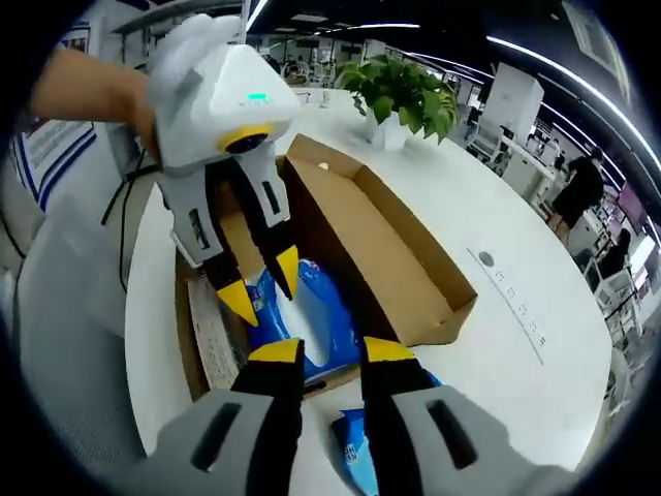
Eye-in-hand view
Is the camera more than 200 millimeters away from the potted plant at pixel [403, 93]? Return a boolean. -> True
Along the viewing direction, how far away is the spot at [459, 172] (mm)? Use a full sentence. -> In this image, the depth of the spot at [459, 172] is roughly 606 millimeters.
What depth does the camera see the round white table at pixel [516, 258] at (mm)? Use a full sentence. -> Measured from the camera, the round white table at pixel [516, 258] is 361 millimeters away.
